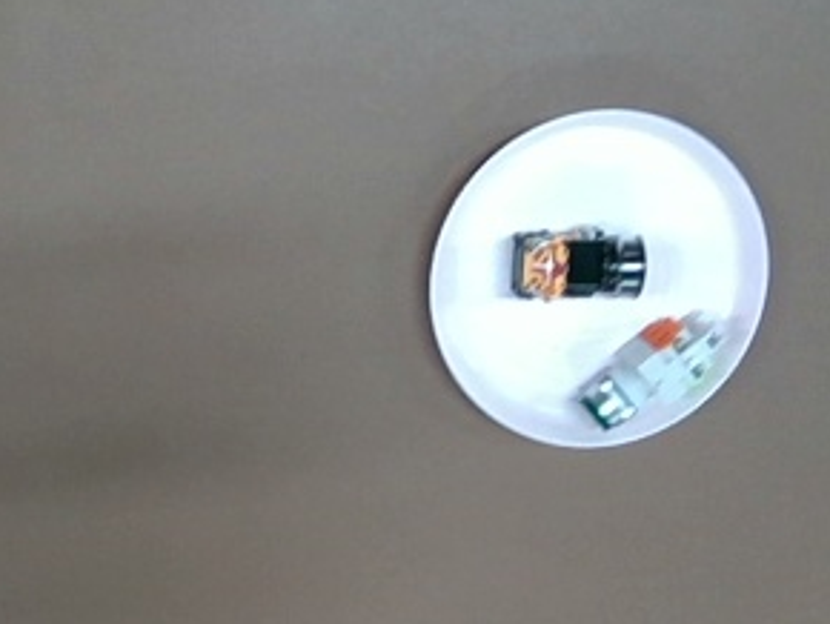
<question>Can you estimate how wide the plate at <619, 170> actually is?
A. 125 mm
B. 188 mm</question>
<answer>B.</answer>
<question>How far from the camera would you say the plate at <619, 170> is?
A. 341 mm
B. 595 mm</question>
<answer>B.</answer>
